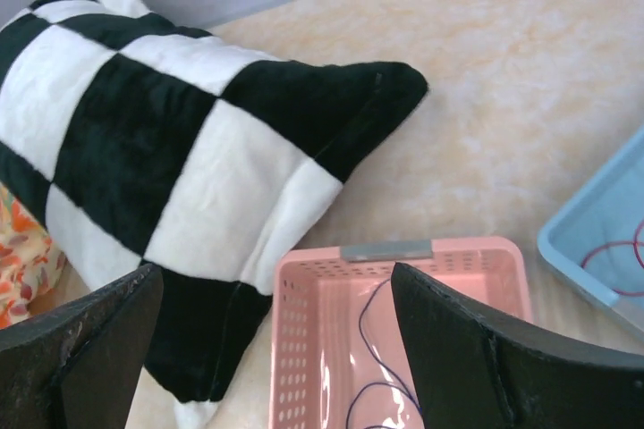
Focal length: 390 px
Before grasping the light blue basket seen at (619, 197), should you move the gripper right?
Yep.
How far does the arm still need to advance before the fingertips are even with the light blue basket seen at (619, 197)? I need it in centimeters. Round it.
16
